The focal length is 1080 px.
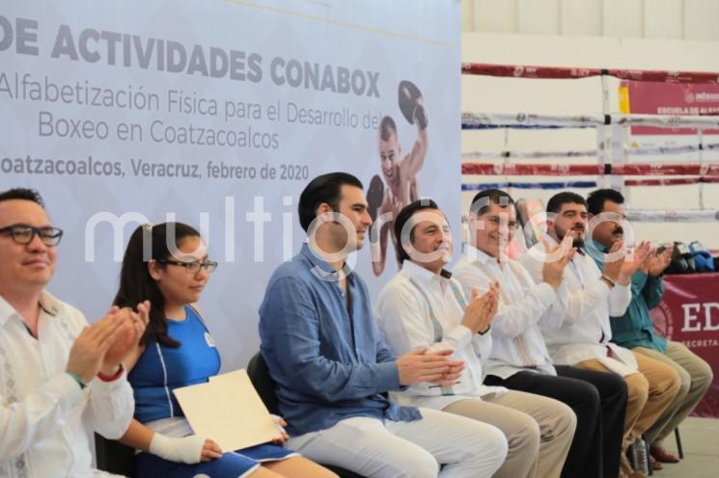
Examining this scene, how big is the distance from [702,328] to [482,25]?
20.7 ft

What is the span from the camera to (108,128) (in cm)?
351

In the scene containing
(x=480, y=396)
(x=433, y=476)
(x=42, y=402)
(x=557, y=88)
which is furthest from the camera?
(x=557, y=88)

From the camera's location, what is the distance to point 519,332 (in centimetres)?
425

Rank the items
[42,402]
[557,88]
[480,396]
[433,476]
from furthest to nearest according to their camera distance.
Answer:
[557,88]
[480,396]
[433,476]
[42,402]

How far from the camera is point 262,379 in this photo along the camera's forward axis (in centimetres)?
342

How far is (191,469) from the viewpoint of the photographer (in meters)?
2.86

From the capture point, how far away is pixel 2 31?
3.22m

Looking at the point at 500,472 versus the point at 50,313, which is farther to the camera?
the point at 500,472

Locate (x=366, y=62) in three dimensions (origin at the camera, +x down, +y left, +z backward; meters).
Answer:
(-0.75, -0.03, -4.54)

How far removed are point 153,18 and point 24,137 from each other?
2.18ft

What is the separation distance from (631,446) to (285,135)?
2224mm

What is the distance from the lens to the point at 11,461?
240 centimetres

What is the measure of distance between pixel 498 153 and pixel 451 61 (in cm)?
310

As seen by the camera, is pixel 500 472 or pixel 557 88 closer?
pixel 500 472

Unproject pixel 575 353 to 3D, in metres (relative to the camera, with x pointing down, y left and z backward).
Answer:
(0.51, -0.97, -4.81)

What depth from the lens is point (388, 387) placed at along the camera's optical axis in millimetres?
3369

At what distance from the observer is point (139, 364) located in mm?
2941

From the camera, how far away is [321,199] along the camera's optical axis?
353cm

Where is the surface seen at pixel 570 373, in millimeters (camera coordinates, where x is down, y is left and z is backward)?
(575, -903, -4605)

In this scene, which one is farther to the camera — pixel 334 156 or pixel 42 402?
pixel 334 156

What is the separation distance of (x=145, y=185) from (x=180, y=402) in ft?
3.21

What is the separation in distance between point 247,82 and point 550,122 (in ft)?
9.44
